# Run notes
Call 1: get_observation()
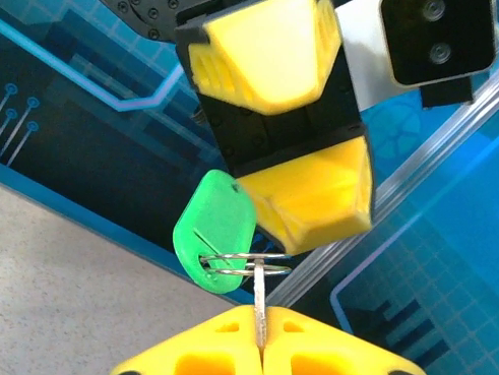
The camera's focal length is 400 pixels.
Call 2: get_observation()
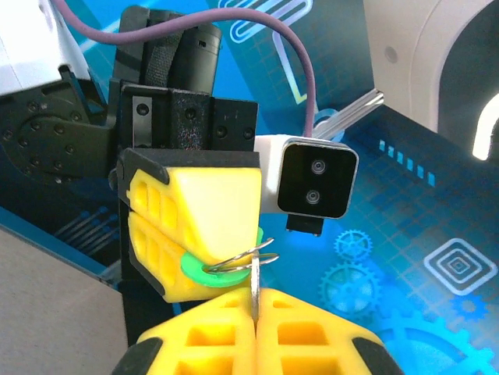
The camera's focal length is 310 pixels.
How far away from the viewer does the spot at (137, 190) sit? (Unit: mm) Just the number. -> 121
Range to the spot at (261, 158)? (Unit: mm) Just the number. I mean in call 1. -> 187
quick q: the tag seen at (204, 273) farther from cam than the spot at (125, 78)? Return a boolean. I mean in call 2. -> false
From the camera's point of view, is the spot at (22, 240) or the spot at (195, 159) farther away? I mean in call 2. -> spot at (22, 240)
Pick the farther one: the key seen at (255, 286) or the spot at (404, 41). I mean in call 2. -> spot at (404, 41)
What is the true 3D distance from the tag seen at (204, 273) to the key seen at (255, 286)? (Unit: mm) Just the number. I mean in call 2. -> 19
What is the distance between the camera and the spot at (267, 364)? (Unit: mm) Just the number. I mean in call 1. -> 67
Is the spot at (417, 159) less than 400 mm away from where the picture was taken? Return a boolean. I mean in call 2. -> false
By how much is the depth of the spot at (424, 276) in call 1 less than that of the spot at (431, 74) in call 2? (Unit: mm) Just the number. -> 1506
